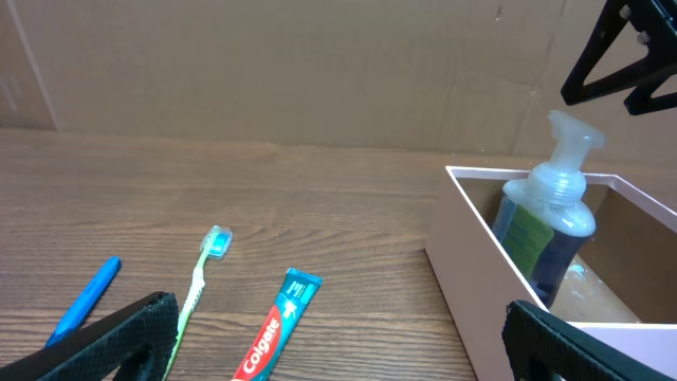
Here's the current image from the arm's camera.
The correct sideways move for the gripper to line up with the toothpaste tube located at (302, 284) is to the left.
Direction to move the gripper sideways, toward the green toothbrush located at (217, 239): left.
